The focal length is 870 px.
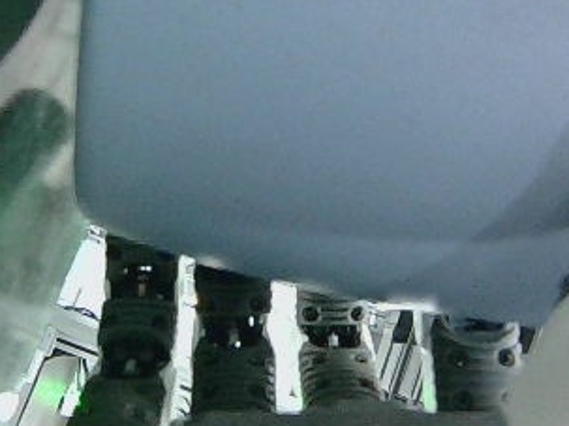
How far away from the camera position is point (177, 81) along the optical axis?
0.109m

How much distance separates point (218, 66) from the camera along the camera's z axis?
4.24 inches

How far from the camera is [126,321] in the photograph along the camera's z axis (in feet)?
0.558

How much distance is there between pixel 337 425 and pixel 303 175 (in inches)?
1.27

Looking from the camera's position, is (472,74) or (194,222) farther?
(194,222)

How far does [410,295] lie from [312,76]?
3.4cm

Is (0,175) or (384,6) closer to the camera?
(384,6)

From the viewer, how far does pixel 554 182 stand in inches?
3.81

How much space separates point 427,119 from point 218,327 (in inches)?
4.04

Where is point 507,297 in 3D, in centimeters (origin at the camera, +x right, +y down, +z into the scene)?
(2.9, 1.1, 11.4)

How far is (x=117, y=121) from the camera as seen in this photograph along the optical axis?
11.4 cm

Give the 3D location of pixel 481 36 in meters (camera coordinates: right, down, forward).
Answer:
(0.021, -0.019, 0.094)

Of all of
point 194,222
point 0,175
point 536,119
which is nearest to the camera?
point 536,119

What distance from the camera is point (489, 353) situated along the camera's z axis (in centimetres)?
17.3

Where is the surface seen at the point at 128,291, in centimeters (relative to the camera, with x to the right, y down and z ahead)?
(-3.1, 1.6, 17.2)

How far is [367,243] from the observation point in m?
0.117

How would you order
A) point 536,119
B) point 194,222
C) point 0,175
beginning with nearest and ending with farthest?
1. point 536,119
2. point 194,222
3. point 0,175

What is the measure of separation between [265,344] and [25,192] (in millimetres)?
62

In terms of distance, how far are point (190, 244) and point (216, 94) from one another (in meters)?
0.029

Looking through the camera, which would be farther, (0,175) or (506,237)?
(0,175)

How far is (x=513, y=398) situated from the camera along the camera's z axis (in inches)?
3.16

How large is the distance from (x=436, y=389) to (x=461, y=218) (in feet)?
0.245

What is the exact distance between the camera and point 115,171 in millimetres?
119
